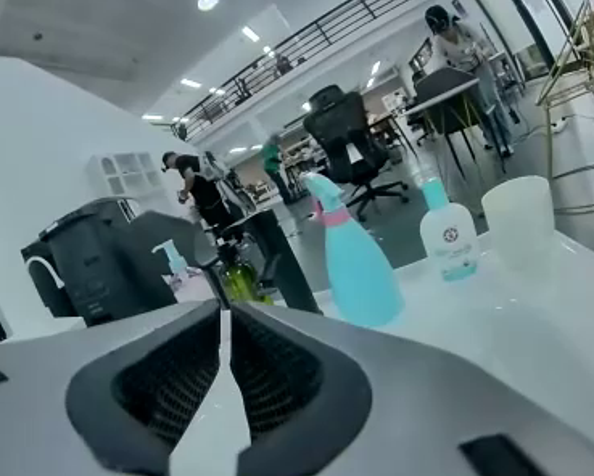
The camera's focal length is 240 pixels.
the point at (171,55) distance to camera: 4.7 meters.
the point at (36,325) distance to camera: 0.9 meters.
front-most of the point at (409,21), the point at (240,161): The point at (409,21).
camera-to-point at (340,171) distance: 2.0 meters.
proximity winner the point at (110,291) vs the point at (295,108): The point at (110,291).
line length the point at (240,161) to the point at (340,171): 4.8 meters.
